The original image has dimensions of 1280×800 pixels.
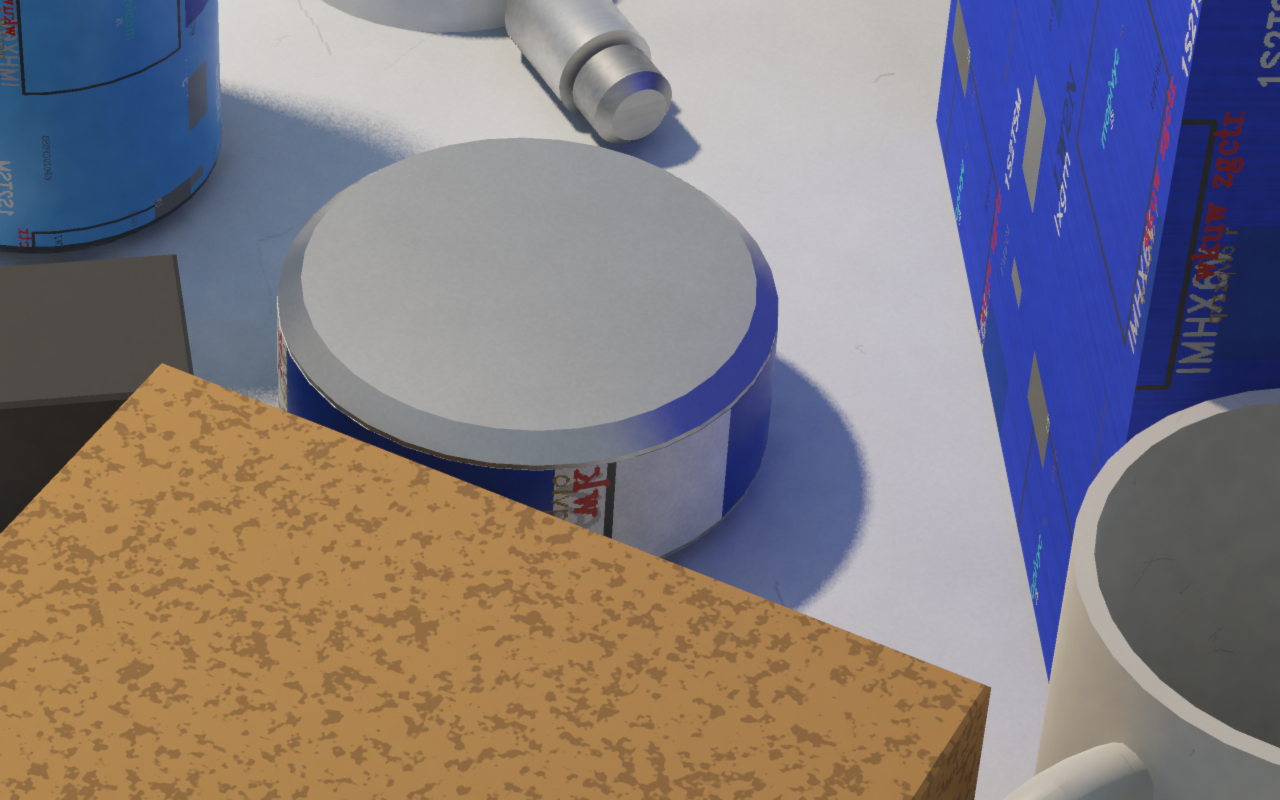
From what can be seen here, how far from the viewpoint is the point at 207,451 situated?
0.644 metres

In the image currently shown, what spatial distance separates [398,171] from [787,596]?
102mm

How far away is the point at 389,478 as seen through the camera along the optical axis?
64.2cm

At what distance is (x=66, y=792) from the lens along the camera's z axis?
0.588 metres

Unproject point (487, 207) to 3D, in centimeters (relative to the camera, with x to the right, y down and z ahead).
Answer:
(-2.6, -3.3, 70.1)

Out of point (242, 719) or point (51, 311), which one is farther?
point (51, 311)

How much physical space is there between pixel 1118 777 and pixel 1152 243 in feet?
0.270

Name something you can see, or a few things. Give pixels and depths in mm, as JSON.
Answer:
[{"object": "plug", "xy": [592, 63], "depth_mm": 764}]

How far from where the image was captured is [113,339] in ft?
2.221

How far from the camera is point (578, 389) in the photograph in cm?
66.6

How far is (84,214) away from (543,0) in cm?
10.2

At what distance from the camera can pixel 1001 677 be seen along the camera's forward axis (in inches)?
26.41

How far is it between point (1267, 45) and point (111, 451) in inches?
7.81

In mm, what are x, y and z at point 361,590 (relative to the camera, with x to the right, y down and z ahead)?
(-43, 29, 623)

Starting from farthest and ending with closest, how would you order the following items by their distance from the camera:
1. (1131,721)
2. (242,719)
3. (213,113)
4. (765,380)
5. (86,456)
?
(213,113)
(765,380)
(86,456)
(242,719)
(1131,721)

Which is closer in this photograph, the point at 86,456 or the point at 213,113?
the point at 86,456

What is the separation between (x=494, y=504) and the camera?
63.8cm

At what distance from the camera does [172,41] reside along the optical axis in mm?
720
